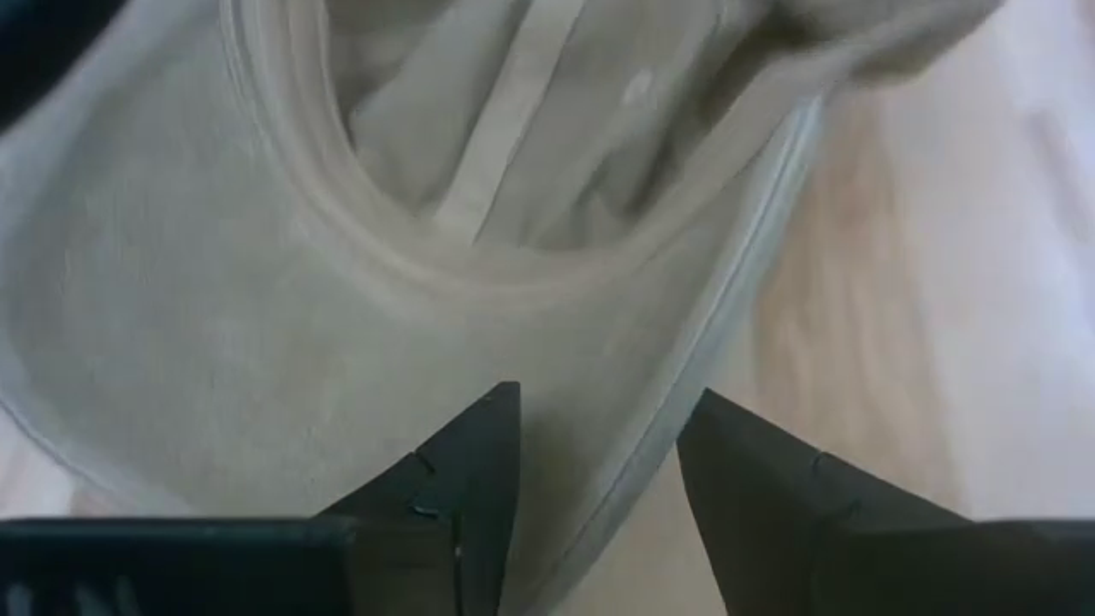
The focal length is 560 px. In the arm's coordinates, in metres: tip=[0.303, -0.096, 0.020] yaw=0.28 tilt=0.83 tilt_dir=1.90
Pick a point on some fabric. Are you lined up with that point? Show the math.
Fabric: at (370, 206)
Going straight down, the gripper lands at: (602, 409)
Error right in the image ≈ -0.057 m
Error up in the image ≈ 0.057 m
Image right, in the arm's axes = (cos(yaw), sin(yaw)) = (cos(0.28), sin(0.28)) = (0.961, 0.276)
Image up, in the arm's axes = (-sin(yaw), cos(yaw)) = (-0.276, 0.961)
Move = error right * image right + error up * image up = -0.057 * (0.961, 0.276) + 0.057 * (-0.276, 0.961) = (-0.071, 0.039) m
Goal = tip + move = (0.303, -0.096) + (-0.071, 0.039) = (0.232, -0.057) m
Length of the move = sqrt((-0.071)^2 + 0.039^2) = 0.081 m
Lined up (within 0.02 m)? 0.081 >= 0.02, so no
